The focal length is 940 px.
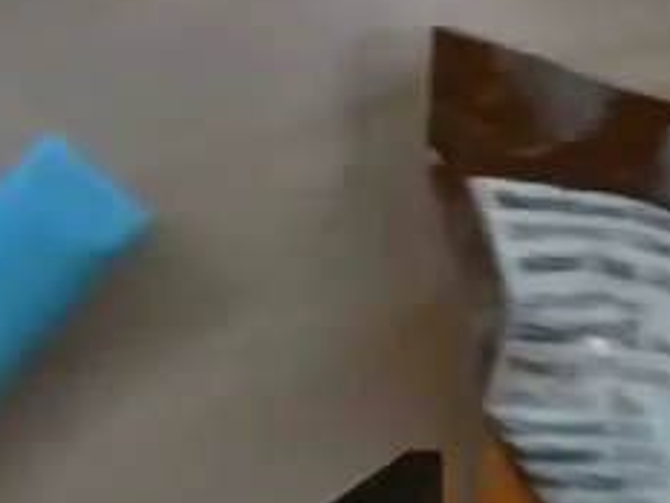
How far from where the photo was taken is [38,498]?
12.4 cm

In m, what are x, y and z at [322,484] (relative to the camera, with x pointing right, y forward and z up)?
(-0.002, 0.132, -0.033)

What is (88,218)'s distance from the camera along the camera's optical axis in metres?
0.113

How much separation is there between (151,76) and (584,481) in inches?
2.80

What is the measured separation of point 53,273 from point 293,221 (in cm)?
3.0

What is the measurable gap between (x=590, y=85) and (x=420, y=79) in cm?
2.5

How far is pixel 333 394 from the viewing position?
5.15 inches

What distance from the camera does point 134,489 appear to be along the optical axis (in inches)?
4.98

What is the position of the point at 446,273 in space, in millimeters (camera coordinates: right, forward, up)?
(16, 132, -3)

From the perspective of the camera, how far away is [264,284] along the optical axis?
127 millimetres

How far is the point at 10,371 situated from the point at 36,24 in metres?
0.040

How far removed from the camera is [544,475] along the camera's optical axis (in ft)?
0.337

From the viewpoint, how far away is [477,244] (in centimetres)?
10.6

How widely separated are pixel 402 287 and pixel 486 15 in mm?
39

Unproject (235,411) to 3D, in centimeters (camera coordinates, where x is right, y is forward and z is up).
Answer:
(-1.3, 12.8, -2.1)

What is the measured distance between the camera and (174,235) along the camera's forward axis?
0.124m

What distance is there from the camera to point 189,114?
0.123 meters

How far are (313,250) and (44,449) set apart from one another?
1.62 inches
